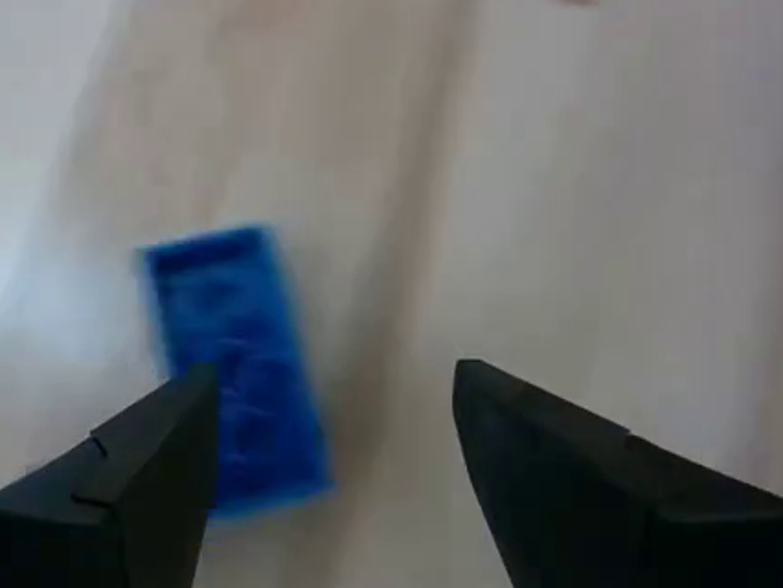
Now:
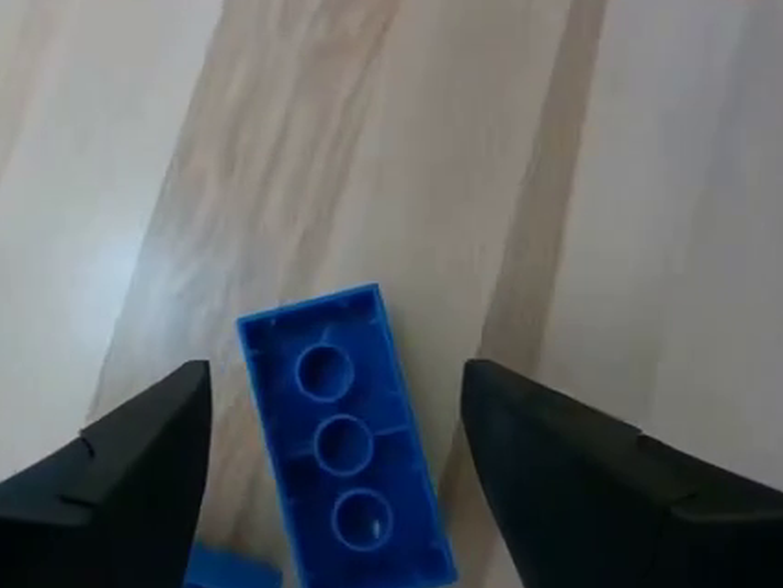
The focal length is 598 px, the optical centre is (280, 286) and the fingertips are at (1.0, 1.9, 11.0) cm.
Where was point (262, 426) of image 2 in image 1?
[163, 347]
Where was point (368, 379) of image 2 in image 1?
[259, 310]
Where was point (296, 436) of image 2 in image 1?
[193, 358]
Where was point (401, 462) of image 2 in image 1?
[285, 384]
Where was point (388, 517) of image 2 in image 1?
[270, 432]
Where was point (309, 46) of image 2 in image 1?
[209, 34]
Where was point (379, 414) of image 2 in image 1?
[268, 341]
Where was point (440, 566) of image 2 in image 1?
[315, 477]
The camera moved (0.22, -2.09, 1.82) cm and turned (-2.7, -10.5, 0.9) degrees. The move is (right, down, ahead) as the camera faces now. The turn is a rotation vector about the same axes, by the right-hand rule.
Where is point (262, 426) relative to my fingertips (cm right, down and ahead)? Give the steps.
In image 1: (163, 347)
Lens distortion: small
Without the rotation = (163, 347) rotated by (2.7, 10.5, -0.9) degrees = (275, 319)
Disparity in y = 319 − 426 = -107 px
Pixels from centre = 319 − 286 = 33 px
Depth = (focal length × move down − pixels from centre × move ahead) / disparity = (598 × (-2.09) − 33 × 1.82) / (-107) = (-1249.82 − 60.06) / (-107) = -1309.88 / (-107) = 12.2 cm
Right of the camera = (x − centre x) × depth / focal length = (262 − 280) × 12.2 / 598 = -0.4 cm
Down from the camera = (y − centre y) × depth / focal length = (426 − 286) × 12.2 / 598 = 2.9 cm
Offset = (right, down, depth) − fingertips = (-0.4, 2.9, 12.2) − (1.0, 1.9, 11.0) = (-1.4, 1.0, 1.2) cm
If I closed now, would that point be between the fingertips? maybe
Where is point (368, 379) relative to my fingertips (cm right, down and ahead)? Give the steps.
In image 1: (259, 310)
Lens distortion: small
Without the rotation = (259, 310) rotated by (2.7, 10.5, -0.9) degrees = (369, 281)
Disparity in y = 281 − 379 = -98 px
Pixels from centre = 281 − 286 = -5 px
Depth = (focal length × move down − pixels from centre × move ahead) / disparity = (598 × (-2.09) − (-5) × 1.82) / (-98) = (-1249.82 − (-9.1)) / (-98) = -1240.72 / (-98) = 12.7 cm
Right of the camera = (x − centre x) × depth / focal length = (368 − 280) × 12.7 / 598 = 1.9 cm
Down from the camera = (y − centre y) × depth / focal length = (379 − 286) × 12.7 / 598 = 2.0 cm
Offset = (right, down, depth) − fingertips = (1.9, 2.0, 12.7) − (1.0, 1.9, 11.0) = (0.9, 0.1, 1.7) cm
If I closed now, would that point be between the fingertips? no
